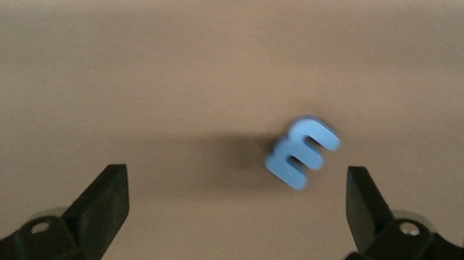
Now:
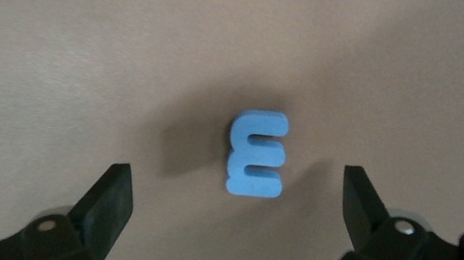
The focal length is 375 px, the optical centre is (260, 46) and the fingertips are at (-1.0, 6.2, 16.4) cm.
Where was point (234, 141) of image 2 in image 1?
[284, 141]
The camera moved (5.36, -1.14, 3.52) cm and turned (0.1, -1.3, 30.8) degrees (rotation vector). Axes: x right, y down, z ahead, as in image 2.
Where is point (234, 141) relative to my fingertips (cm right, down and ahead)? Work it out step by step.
Match in image 1: (284, 141)
Lens distortion: small
Without the rotation = (284, 141) rotated by (-0.1, 1.3, -30.8) degrees = (338, 114)
Disparity in x = 338 − 234 = 104 px
Pixels from centre = 338 − 260 = 78 px
Depth = (focal length × move right − pixels from centre × move ahead) / disparity = (375 × 5.36 − 78 × 3.52) / 104 = (2010 − 274.56) / 104 = 1735.44 / 104 = 16.7 cm
Right of the camera = (x − centre x) × depth / focal length = (234 − 260) × 16.7 / 375 = -1.2 cm
Down from the camera = (y − centre y) × depth / focal length = (141 − 46) × 16.7 / 375 = 4.2 cm
From the fingertips = (right, down, depth) − fingertips = (-1.2, 4.2, 16.7) − (-1.0, 6.2, 16.4) = (-0.2, -2.0, 0.3) cm
Between the fingers? no
